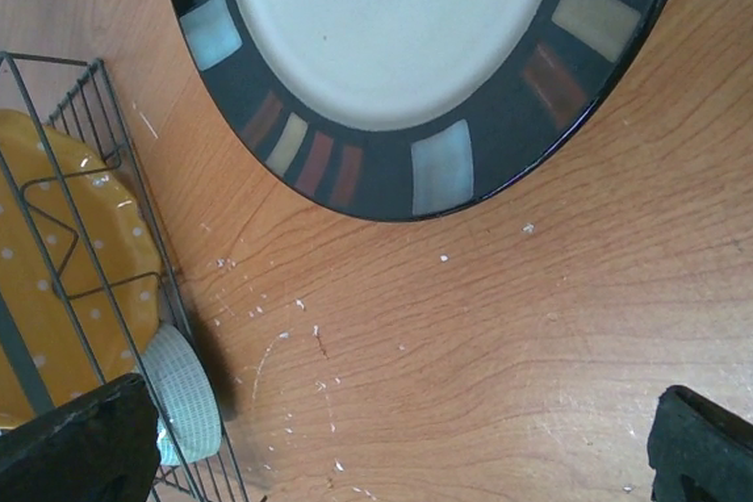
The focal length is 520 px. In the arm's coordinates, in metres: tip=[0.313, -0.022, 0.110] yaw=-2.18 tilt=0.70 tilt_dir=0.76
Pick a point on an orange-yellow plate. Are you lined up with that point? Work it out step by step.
Orange-yellow plate: pixel (125, 247)
Spot straight below the gripper: (604, 240)
Gap right in the image ≈ -0.334 m
Gap up in the image ≈ -0.079 m
Image right, in the arm's axes = (cos(yaw), sin(yaw)) = (cos(-2.18), sin(-2.18)) = (-0.572, -0.820)
Image up, in the arm's axes = (-sin(yaw), cos(yaw)) = (0.820, -0.572)
Move = gap right · image right + gap up · image up = -0.334 · (-0.572, -0.820) + (-0.079) · (0.820, -0.572) = (0.126, 0.319) m
New position = tip + move = (0.313, -0.022) + (0.126, 0.319) = (0.439, 0.297) m
Distance to move = √(0.126² + 0.319²) = 0.343 m
Lined up (within 0.02 m)? 0.343 ≥ 0.02, so no
